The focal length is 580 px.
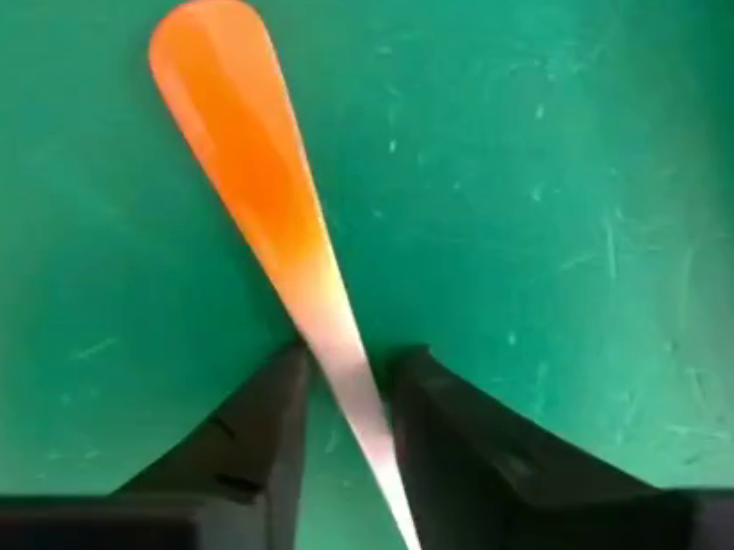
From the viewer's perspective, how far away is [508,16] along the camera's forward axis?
0.099 metres

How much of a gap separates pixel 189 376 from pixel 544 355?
2.47 inches

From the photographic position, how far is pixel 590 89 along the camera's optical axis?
10.0 cm

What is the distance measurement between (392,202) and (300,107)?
22 mm

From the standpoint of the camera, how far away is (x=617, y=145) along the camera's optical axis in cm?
10.2

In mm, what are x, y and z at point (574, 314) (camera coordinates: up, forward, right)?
(-7, 105, 36)

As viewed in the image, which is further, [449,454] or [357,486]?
[357,486]

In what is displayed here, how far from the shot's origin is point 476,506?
0.232 feet

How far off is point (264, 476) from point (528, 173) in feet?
0.222

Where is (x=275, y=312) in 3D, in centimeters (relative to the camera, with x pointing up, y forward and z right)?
(-0.6, 9.9, -1.6)

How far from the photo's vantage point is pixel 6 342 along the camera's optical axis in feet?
0.305

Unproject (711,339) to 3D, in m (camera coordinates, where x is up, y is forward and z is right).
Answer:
(-0.011, 0.107, 0.060)

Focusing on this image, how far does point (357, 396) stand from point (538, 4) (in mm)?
73

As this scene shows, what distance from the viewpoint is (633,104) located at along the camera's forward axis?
10.1 centimetres

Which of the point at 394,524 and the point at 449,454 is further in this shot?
the point at 394,524

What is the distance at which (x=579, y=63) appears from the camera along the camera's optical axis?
0.326ft

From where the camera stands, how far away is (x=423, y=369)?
0.314ft

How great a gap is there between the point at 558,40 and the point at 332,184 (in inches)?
1.76

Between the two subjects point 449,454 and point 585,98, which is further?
point 585,98

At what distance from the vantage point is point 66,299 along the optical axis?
0.094m

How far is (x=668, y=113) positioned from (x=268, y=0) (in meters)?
0.070
